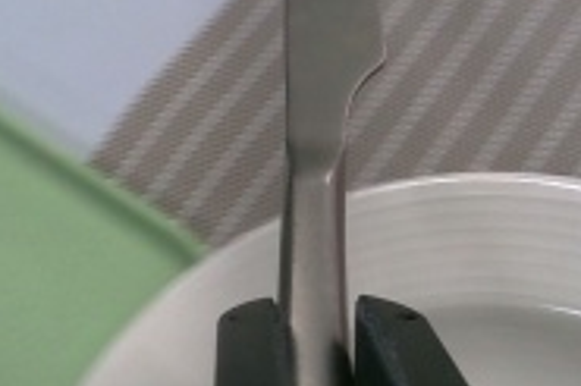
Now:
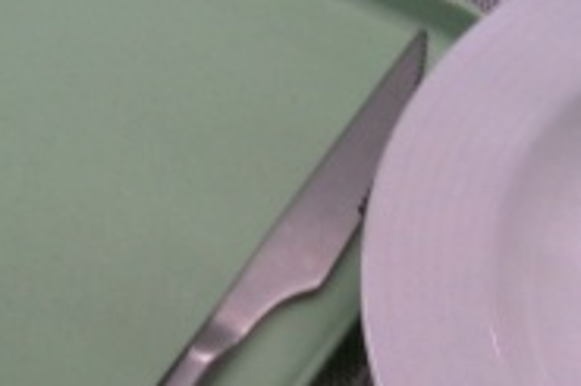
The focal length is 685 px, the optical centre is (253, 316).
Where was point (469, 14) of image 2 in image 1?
[193, 237]
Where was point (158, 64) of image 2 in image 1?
out of view
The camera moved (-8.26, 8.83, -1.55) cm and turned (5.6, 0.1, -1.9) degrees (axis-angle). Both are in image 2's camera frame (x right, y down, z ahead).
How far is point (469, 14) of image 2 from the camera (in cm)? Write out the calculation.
In image 1: (193, 237)
Lens distortion: small
With the camera's turn undone = (193, 237) rotated by (-5.6, -0.1, 1.9) degrees = (194, 302)
Parallax in y = 302 − 14 = 288 px
Pixels from centre = 302 − 316 = -14 px
Depth = (focal length × move down − pixels from centre × move ahead) ÷ parallax = (685 × 8.83 − (-14) × (-1.55)) ÷ 288 = (6048.55 − 21.7) ÷ 288 = 6026.85 ÷ 288 = 20.9 cm
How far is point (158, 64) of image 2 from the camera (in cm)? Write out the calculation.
In image 1: out of view, so can't triangulate
Estimated depth ≈ 23.0 cm
